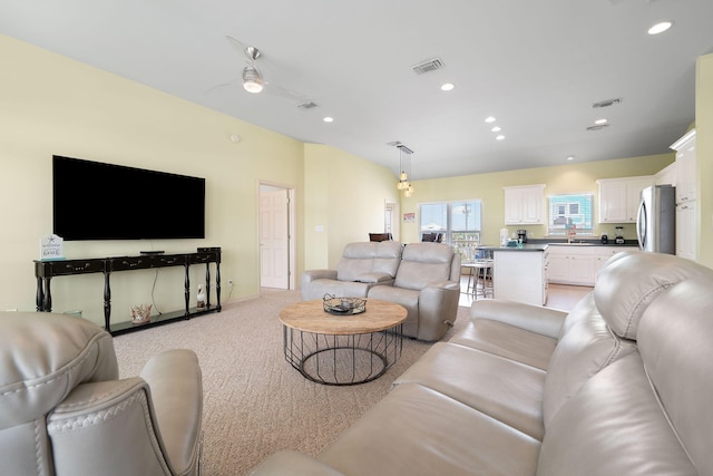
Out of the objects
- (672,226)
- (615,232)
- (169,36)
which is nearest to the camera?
(169,36)

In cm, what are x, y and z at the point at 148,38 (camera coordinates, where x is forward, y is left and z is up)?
(285, 203, 195)

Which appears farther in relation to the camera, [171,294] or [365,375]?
[171,294]

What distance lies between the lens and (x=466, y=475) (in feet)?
2.60

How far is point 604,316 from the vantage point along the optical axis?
3.67 ft

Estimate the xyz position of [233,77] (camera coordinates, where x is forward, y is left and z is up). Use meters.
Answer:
(3.54, 1.49, 1.95)

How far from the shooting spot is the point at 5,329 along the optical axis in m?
0.40

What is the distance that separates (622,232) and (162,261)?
349 inches

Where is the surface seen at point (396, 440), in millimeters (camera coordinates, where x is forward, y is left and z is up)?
(906, -123, -630)

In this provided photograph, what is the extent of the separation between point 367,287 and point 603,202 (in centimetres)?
641

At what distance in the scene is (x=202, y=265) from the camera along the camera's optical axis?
439 centimetres

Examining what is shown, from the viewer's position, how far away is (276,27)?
2668mm

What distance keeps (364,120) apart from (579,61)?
283 cm

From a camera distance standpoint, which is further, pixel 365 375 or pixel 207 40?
pixel 207 40

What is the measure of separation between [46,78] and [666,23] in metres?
6.01

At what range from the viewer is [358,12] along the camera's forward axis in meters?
2.48

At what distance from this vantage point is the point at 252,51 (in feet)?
9.81

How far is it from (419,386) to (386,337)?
1742 mm

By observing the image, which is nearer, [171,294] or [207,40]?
[207,40]

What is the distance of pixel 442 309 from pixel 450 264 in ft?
2.48

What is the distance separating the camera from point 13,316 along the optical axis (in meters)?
0.44

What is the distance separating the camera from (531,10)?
2441 millimetres

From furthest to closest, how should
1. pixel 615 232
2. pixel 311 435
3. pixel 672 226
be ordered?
pixel 615 232
pixel 672 226
pixel 311 435
